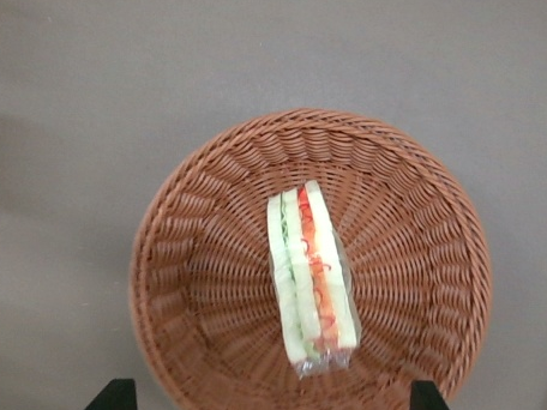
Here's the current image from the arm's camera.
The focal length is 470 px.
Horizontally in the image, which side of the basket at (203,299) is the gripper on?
right
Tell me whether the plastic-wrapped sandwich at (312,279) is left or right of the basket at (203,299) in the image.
right
